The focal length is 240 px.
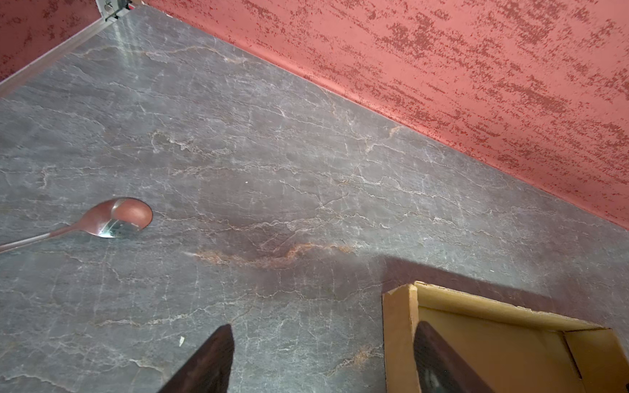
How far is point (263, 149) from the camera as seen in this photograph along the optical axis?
312mm

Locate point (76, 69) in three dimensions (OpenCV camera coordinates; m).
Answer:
(-0.265, -0.133, 0.283)

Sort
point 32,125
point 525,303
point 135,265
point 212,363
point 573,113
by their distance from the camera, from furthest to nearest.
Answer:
point 573,113 → point 525,303 → point 32,125 → point 135,265 → point 212,363

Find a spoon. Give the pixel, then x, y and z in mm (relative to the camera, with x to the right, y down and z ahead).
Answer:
[120, 218], at (-168, 18, 219)

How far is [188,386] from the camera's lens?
0.067 meters

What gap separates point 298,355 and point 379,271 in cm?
12.1

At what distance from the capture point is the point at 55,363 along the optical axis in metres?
0.171

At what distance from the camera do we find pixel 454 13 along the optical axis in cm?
32.0

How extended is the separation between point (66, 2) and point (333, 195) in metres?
0.429

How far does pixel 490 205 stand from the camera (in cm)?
40.5

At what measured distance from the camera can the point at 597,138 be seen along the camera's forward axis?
406 millimetres

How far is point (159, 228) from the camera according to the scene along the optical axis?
0.231 m

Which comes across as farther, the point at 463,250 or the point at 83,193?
the point at 463,250

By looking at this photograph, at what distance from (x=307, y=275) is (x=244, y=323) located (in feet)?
0.233

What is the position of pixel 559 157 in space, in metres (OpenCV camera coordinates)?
(0.470, -0.070, 0.452)

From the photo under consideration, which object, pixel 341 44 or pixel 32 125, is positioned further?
pixel 341 44

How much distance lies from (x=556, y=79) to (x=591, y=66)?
37mm

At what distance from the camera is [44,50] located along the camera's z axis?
33.1 centimetres
